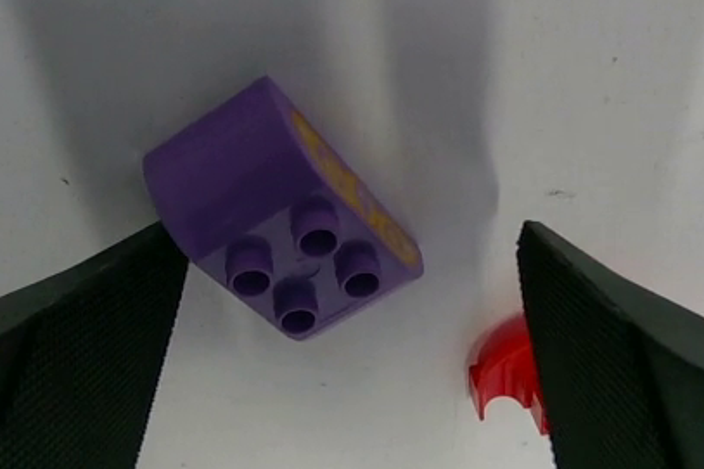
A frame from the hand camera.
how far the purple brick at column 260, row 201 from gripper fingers 3.1 cm
